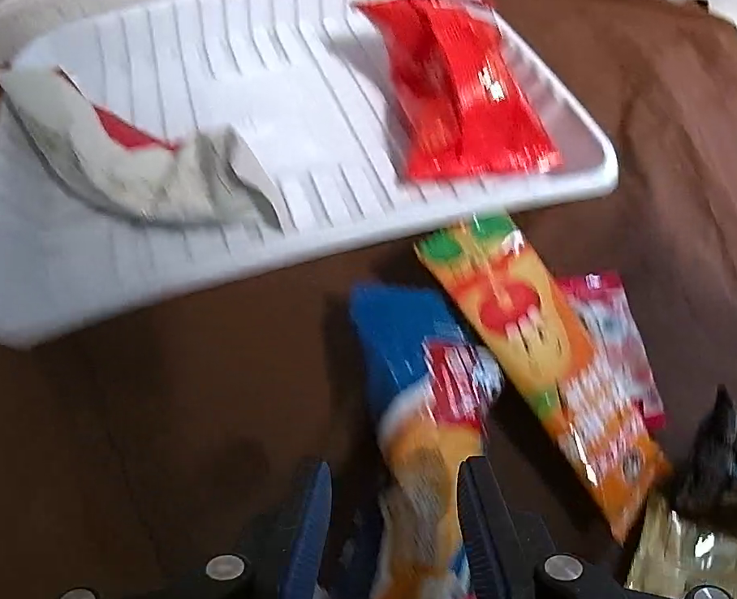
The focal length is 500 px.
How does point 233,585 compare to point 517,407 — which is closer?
point 233,585

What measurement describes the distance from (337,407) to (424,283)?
6.2 cm

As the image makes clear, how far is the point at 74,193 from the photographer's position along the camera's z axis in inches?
8.19

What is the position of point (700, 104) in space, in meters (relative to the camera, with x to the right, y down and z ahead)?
(0.256, -0.161, 0.316)

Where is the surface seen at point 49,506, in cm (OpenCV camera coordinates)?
(-11.7, 7.1, 14.6)

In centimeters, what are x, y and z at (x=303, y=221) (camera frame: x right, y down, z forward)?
(-2.7, -3.3, 21.2)

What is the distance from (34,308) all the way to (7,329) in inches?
0.54

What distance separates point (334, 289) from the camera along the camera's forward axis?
0.655ft

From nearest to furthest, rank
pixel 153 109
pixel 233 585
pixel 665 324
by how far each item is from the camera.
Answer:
pixel 233 585 → pixel 665 324 → pixel 153 109

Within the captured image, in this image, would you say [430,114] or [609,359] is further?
[430,114]

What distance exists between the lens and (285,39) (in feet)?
0.91

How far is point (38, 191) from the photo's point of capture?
0.658 ft

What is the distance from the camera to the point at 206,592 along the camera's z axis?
6.9cm

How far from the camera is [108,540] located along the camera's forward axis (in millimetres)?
145

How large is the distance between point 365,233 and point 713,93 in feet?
1.19

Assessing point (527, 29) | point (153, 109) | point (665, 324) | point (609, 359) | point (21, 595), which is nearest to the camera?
point (21, 595)

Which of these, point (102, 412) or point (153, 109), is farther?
point (153, 109)

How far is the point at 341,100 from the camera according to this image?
254mm

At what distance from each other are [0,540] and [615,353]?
0.25 metres

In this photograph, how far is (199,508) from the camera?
0.15 metres

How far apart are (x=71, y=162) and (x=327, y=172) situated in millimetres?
115

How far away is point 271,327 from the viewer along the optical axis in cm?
18.9

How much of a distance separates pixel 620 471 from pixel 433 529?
7.9cm
